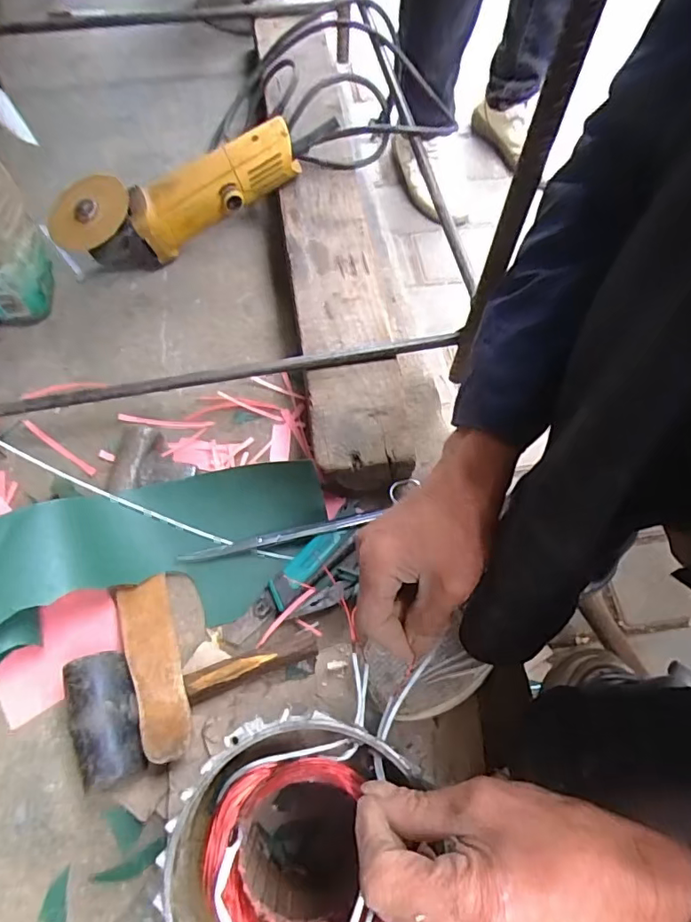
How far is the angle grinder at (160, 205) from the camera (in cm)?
61.2
